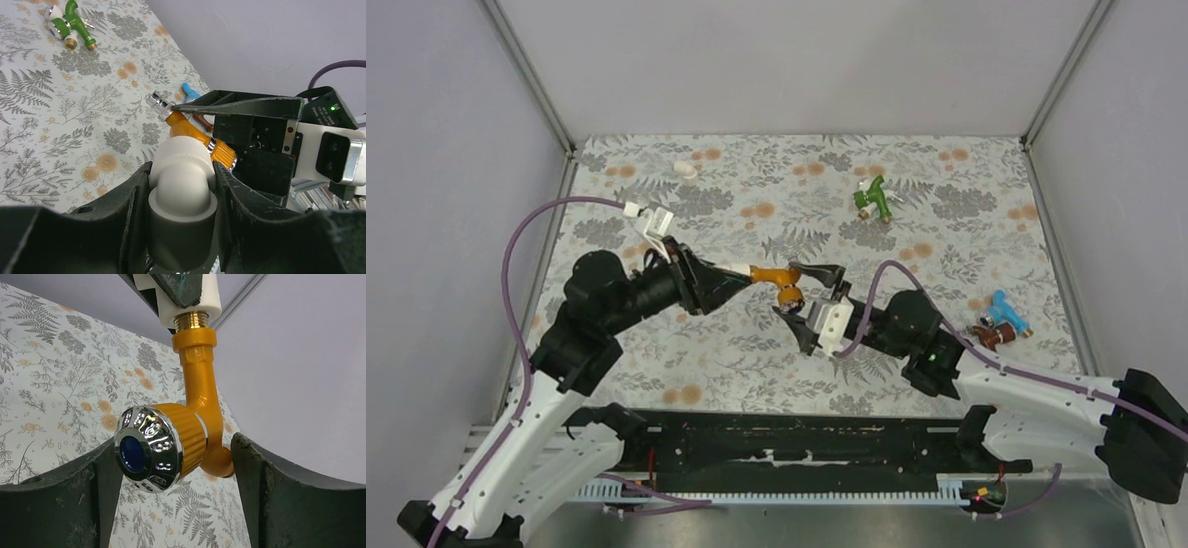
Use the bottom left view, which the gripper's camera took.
Moving straight along its axis, the tool tip reaches the level of the orange tap-shaped plastic faucet at column 197, row 382 after 1.4 centimeters.
Relative to my fingers, the orange tap-shaped plastic faucet at column 197, row 382 is on my right.
